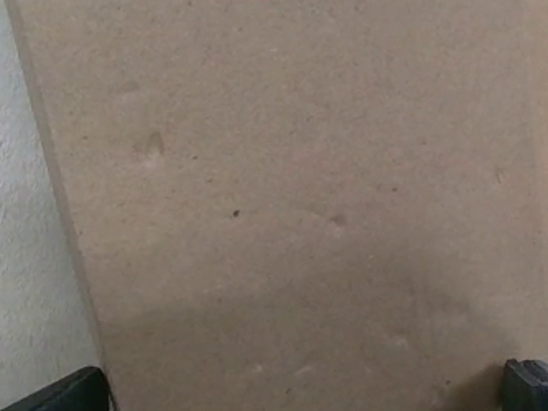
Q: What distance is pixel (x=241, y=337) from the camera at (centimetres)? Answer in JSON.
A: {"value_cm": 12.9}
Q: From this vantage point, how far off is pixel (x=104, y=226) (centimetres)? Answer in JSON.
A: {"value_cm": 12.2}
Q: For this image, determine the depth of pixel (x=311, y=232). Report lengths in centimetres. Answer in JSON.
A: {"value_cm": 13.0}
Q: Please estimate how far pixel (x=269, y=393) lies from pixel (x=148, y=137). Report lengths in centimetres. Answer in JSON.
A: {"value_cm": 5.2}
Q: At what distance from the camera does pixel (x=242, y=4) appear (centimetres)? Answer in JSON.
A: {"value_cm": 12.3}
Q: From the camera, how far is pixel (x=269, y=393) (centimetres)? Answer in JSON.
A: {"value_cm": 13.2}
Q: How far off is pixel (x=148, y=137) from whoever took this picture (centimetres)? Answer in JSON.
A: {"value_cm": 12.1}
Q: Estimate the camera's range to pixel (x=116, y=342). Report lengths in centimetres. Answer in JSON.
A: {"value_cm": 12.4}
